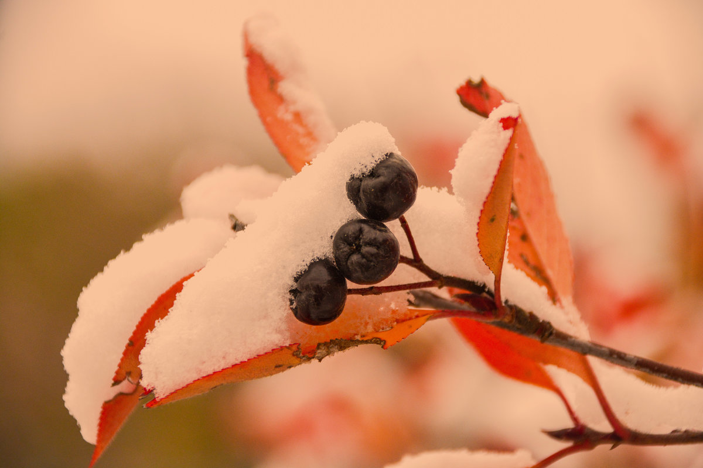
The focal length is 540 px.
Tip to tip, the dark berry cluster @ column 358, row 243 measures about two centimetres.
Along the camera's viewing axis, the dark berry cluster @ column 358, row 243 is six centimetres out.
